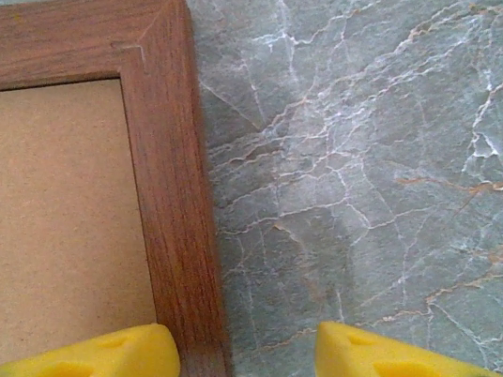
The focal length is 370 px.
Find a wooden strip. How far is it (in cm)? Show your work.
Position in the image: (163, 108)
Opposite edges: (142, 216), (211, 208)
Apparent size = √((211 − 142)² + (216 − 208)²) = 69 px
Real size ≈ 1.6 cm
Distance from the camera = focal length × real size / apparent size = 370 × 1.6 / 69 = 8.6 cm
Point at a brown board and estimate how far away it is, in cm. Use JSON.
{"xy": [131, 37], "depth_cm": 8.0}
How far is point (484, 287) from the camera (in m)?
0.102
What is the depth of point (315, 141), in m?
0.094
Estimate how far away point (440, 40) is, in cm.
8.9
